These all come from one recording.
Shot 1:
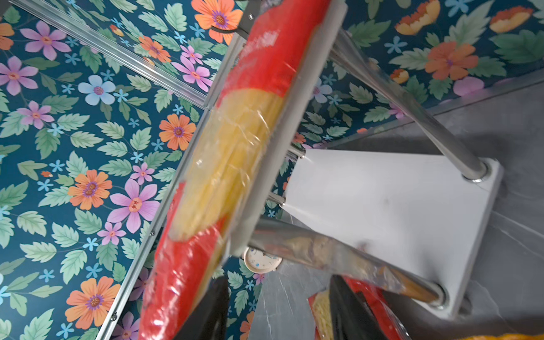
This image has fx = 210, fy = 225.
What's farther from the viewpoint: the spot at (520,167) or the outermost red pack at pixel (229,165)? the spot at (520,167)
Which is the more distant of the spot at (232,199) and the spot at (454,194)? the spot at (454,194)
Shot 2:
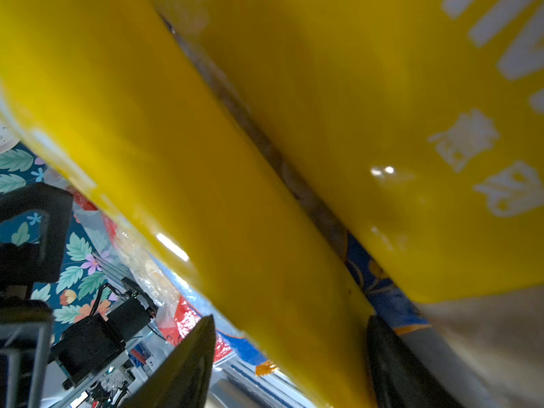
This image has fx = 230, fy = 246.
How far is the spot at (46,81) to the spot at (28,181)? 76.1 cm
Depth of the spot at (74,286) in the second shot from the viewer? 67.8 cm
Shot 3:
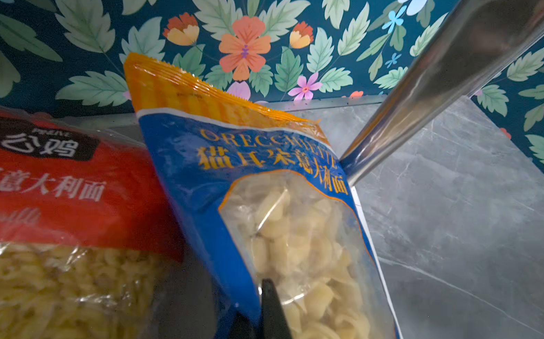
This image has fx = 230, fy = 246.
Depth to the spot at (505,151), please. 48.4 cm
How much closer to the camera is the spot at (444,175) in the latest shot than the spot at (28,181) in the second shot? 20.3 cm
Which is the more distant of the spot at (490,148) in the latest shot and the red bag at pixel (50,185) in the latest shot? the spot at (490,148) in the latest shot
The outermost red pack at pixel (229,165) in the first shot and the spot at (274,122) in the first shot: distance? 3.9 cm
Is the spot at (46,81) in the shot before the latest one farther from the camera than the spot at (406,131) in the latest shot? nope
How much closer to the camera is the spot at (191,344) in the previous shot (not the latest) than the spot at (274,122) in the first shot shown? 5.7 cm
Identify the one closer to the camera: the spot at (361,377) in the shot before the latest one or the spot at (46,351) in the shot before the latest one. the spot at (361,377) in the shot before the latest one
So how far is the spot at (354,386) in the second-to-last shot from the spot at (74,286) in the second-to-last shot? 84.2 cm
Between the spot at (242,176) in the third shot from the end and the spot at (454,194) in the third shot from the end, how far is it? 31.0 cm
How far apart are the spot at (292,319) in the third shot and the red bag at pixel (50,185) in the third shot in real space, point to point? 12.8 cm
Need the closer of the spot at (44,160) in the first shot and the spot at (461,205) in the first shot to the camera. the spot at (461,205) in the first shot
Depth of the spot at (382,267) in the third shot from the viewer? 27.8 cm
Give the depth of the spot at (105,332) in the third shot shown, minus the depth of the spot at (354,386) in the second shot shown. 2.6 cm
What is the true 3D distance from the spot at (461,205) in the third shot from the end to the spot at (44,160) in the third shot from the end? 91.2 cm
